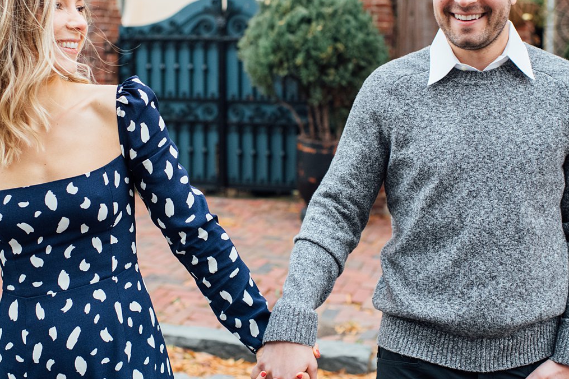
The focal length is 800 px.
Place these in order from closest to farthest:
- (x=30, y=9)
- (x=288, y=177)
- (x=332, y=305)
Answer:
(x=30, y=9), (x=332, y=305), (x=288, y=177)

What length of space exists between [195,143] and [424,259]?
25.2ft

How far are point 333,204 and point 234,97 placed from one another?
7.22m

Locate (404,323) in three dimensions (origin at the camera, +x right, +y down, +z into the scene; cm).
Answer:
(31, 34, 205)

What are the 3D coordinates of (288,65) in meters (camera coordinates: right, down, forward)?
(0.04, -1.14, 7.33)

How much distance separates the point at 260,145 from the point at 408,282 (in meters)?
7.24

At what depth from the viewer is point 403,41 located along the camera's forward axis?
8296 millimetres

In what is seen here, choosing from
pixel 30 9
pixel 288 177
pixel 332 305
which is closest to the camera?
pixel 30 9

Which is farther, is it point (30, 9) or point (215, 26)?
point (215, 26)

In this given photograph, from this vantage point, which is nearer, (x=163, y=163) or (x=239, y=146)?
(x=163, y=163)

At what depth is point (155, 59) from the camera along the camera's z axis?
951 cm

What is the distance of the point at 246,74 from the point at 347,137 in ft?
23.4

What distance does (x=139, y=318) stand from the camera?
195 cm

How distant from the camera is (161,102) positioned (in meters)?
9.58

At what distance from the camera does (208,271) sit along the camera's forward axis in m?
2.01

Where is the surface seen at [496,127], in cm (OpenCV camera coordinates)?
(51, -15, 192)

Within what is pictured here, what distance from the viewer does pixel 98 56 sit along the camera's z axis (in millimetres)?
2104

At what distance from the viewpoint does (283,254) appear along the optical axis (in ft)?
22.4

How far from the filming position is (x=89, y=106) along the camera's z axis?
1938mm

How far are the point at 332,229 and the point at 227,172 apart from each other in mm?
7356

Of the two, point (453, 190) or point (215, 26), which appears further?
point (215, 26)

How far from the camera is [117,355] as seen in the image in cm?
189

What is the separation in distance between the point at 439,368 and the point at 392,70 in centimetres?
76
